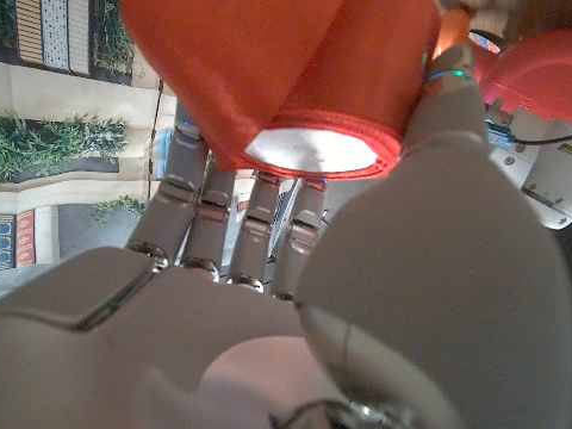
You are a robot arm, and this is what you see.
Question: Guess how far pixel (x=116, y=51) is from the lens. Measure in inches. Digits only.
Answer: 19.3

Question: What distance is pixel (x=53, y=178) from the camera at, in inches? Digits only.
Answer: 20.5

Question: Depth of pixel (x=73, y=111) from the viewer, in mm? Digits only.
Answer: 478

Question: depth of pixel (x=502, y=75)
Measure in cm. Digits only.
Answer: 30.9

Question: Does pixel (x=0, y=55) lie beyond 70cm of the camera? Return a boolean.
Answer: false

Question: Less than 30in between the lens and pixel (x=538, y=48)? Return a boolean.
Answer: true

